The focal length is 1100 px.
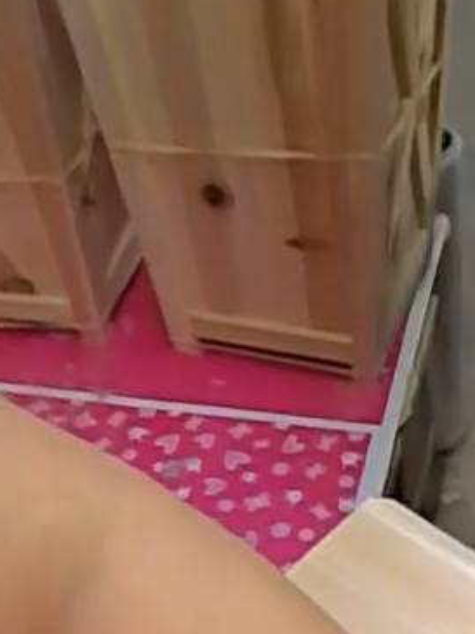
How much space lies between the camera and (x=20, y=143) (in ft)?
3.002

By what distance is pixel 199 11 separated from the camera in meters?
0.773

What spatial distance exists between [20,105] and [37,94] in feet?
0.059

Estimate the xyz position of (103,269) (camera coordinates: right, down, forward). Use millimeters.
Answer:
(-122, -42, 1029)

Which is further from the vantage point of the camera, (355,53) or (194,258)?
(194,258)

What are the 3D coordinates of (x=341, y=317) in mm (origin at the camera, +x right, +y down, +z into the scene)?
(91, 1, 957)

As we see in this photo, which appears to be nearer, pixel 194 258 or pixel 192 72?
pixel 192 72

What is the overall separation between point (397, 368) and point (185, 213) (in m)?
0.226

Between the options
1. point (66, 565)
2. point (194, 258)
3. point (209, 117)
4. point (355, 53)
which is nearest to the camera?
point (66, 565)

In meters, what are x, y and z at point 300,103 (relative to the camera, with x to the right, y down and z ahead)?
(0.046, -0.152, 0.811)

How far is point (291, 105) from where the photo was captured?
812 millimetres

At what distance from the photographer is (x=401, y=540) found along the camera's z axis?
46.6cm

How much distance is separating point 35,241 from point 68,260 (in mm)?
34

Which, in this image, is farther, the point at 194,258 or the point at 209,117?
the point at 194,258

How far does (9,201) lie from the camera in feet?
3.159

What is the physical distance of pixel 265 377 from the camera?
102.7 cm

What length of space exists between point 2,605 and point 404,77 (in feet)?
2.149

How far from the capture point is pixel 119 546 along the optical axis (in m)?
0.293

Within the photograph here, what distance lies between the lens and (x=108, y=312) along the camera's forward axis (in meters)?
1.060

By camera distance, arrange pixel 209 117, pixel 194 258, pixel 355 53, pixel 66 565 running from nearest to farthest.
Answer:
pixel 66 565
pixel 355 53
pixel 209 117
pixel 194 258

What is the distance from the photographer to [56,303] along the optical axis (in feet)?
3.419

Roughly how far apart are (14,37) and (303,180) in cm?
23.6
